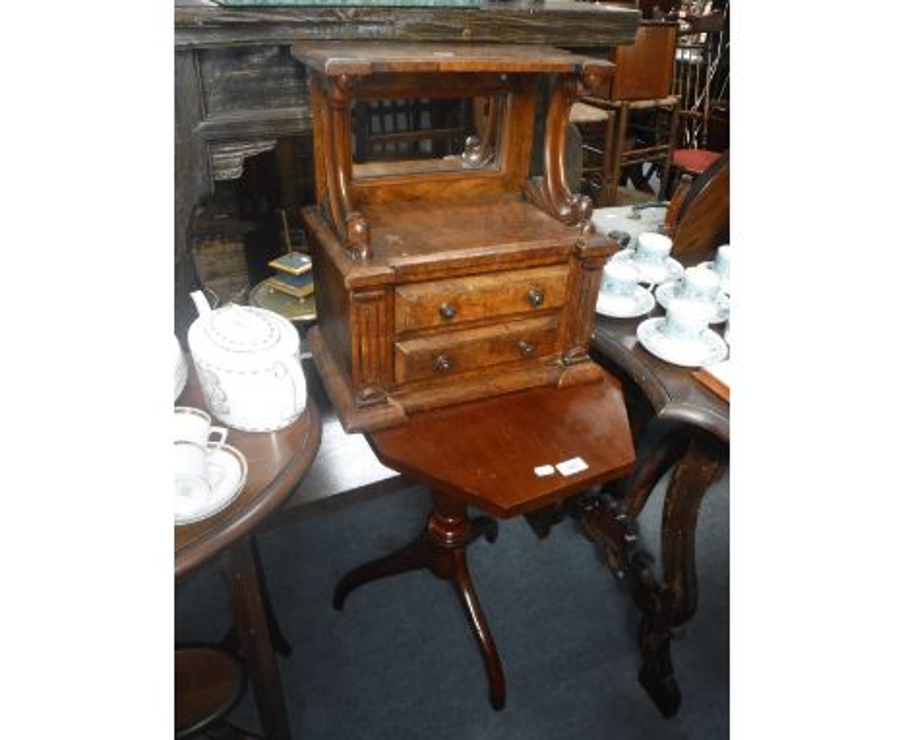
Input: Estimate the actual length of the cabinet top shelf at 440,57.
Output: 381 millimeters.
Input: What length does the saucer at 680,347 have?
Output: 130 millimeters.
